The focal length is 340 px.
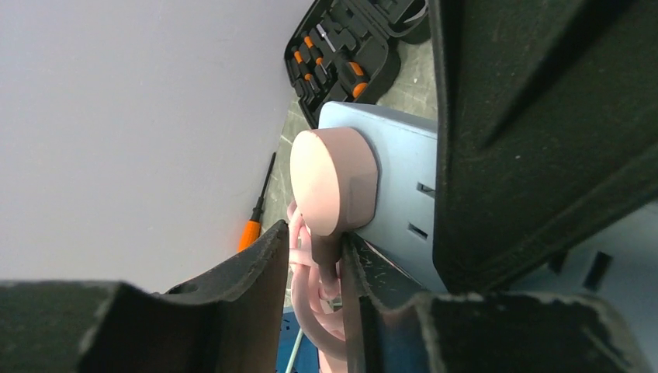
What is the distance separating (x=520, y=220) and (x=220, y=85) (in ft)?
1.714

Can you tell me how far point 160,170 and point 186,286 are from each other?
17.77 inches

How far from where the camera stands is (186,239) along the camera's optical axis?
508 millimetres

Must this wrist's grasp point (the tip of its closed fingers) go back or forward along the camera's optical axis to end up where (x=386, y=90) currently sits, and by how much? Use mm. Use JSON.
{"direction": "forward", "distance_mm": 251}

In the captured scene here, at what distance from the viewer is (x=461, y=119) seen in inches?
2.78

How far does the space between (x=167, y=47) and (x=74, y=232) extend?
27.4 cm

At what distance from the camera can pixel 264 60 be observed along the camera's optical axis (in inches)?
21.87

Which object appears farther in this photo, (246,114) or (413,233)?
(246,114)

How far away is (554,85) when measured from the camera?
0.179 ft

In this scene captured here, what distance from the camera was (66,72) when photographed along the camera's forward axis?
0.397 metres

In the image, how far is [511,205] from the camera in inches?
2.50

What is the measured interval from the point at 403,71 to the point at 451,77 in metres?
0.346

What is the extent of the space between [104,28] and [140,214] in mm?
243

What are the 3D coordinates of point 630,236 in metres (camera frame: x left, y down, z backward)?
(-0.050, 0.008, -0.055)

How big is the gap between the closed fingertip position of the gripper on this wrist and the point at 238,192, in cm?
42.7

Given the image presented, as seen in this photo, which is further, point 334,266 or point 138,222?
point 138,222

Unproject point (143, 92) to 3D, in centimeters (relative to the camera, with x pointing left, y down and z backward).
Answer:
(25.0, -13.0, -45.2)

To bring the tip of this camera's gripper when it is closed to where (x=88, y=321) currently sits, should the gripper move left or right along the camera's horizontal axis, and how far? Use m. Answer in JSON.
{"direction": "left", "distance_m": 0.017}

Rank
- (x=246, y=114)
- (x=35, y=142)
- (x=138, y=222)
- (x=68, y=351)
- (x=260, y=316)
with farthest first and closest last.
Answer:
(x=246, y=114)
(x=138, y=222)
(x=35, y=142)
(x=260, y=316)
(x=68, y=351)

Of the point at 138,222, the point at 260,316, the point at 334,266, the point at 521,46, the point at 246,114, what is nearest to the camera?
the point at 521,46

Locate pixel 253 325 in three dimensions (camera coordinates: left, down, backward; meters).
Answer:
(0.017, 0.030, -0.074)

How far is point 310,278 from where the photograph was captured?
12.9cm

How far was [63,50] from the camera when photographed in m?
0.393

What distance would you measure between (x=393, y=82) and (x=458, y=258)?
0.355 metres

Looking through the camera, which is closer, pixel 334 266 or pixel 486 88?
pixel 486 88

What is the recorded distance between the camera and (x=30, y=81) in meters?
0.379

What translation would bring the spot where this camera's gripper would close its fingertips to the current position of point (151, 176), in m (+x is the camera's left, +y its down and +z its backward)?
(0.242, -0.035, -0.319)
